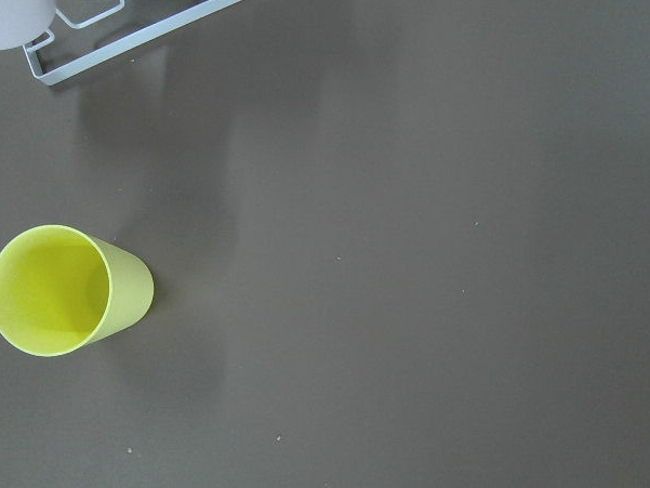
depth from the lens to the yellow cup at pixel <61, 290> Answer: 34.4 cm
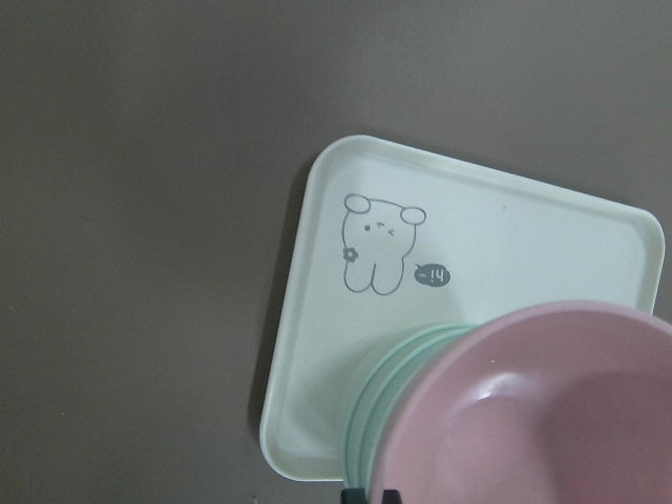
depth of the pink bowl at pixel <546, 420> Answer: 23.7 cm
